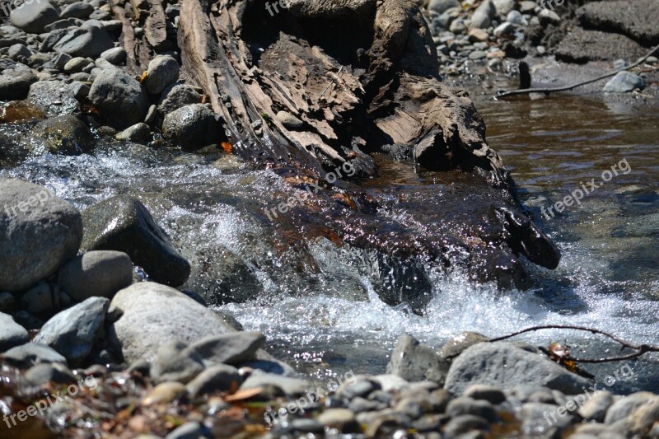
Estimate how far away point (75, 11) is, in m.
8.977
